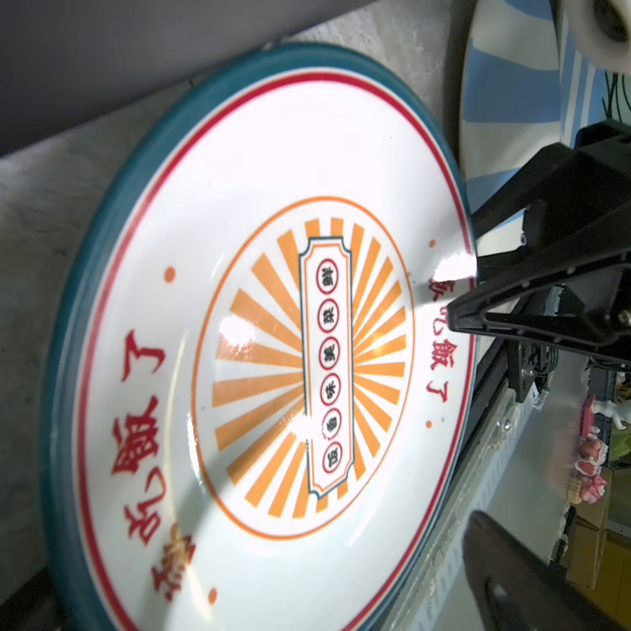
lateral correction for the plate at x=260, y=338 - left
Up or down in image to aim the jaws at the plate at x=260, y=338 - up
